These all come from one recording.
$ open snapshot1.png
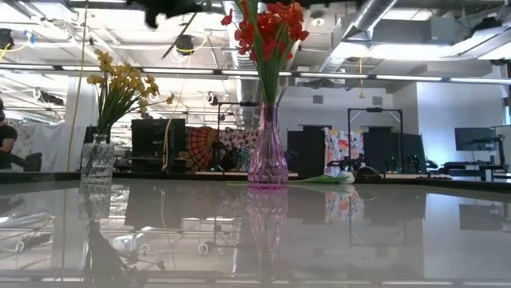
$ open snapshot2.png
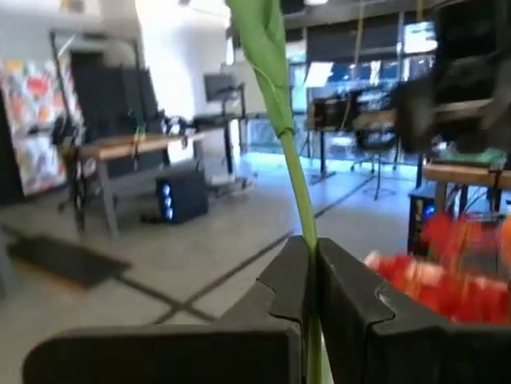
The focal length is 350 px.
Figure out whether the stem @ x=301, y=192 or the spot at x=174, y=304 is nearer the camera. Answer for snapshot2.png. The stem @ x=301, y=192
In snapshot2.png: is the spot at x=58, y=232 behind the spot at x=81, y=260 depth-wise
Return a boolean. True
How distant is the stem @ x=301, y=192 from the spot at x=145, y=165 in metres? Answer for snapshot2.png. Around 3.32 meters
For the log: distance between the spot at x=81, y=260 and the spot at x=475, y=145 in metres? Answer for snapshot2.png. Around 2.97 meters
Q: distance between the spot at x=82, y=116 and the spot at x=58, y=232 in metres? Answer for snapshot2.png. Around 1.09 meters
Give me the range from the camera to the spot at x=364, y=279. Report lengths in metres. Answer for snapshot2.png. Around 0.07 meters
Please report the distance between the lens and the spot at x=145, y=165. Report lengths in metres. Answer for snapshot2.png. Around 3.26 meters
